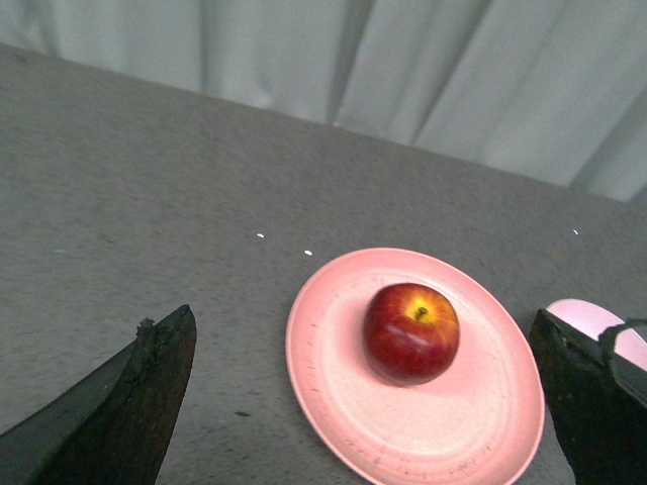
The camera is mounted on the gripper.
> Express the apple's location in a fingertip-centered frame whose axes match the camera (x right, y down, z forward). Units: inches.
[2.1, 1.7, 7.7]
